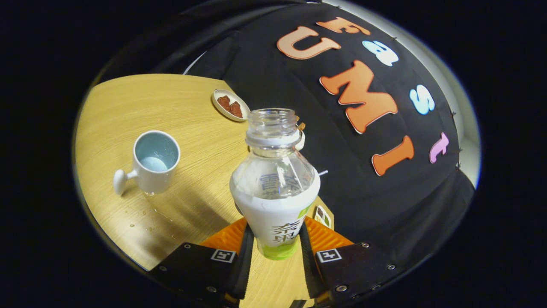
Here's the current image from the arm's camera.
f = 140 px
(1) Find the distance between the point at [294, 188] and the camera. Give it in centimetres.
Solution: 7.5cm
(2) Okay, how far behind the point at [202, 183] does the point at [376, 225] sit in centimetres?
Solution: 35.1cm
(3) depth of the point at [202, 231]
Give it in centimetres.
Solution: 20.9cm
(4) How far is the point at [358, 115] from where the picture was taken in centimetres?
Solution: 52.5cm
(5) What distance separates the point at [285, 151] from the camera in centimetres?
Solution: 7.8cm
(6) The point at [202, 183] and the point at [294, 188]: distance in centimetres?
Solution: 28.1cm
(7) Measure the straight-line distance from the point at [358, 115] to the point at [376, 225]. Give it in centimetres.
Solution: 82.6cm
